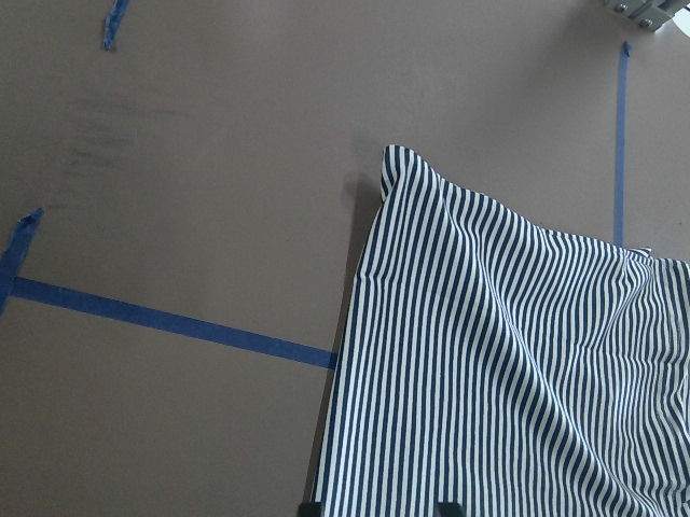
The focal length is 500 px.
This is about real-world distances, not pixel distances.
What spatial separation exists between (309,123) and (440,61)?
12.5 centimetres

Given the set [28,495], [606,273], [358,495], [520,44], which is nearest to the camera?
[28,495]

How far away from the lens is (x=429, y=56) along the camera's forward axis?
0.380 meters

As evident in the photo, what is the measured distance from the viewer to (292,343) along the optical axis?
29.4 cm

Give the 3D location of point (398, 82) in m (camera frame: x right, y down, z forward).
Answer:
(0.038, -0.130, 0.364)

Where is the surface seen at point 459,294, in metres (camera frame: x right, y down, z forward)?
(0.075, 0.022, 0.328)

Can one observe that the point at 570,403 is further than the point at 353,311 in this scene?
Yes

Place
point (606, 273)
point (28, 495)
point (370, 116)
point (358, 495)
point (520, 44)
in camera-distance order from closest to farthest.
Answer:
point (28, 495), point (358, 495), point (370, 116), point (606, 273), point (520, 44)

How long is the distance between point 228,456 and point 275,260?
0.368 feet

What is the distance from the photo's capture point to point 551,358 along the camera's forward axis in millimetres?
355

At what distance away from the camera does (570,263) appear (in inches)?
14.39

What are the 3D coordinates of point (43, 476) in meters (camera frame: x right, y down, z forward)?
(-0.143, 0.102, 0.237)

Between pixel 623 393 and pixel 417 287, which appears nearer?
pixel 417 287

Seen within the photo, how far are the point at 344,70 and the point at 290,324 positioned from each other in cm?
18.2

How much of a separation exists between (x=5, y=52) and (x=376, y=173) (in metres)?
0.225

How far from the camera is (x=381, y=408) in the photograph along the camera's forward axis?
0.301m

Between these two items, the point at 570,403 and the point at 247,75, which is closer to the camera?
the point at 247,75

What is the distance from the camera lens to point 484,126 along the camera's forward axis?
38.4 cm

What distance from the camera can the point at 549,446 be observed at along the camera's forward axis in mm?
335

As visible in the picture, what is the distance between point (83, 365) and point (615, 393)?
1.148 ft

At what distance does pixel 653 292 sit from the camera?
1.334 feet

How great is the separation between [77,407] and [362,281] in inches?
6.65

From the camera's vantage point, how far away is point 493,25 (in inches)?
16.18
